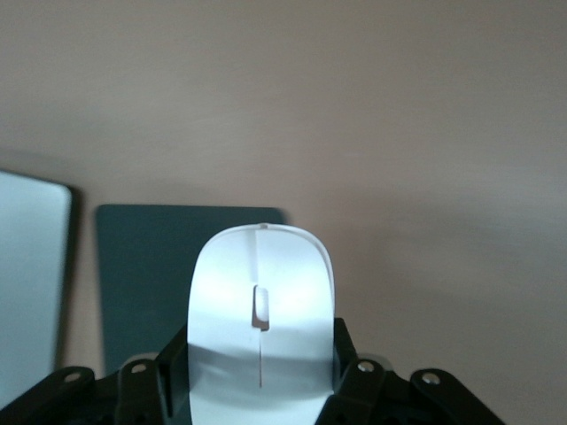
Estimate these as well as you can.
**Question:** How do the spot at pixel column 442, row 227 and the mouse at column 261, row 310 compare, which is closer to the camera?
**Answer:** the mouse at column 261, row 310

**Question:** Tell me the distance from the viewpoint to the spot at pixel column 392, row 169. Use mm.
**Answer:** 254 mm

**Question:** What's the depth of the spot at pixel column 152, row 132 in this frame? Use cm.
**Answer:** 26.9 cm

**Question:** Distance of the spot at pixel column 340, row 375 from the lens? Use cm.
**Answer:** 12.5 cm

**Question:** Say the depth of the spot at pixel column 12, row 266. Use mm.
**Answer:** 286 mm

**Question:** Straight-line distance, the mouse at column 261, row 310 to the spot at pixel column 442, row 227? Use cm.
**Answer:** 17.3 cm

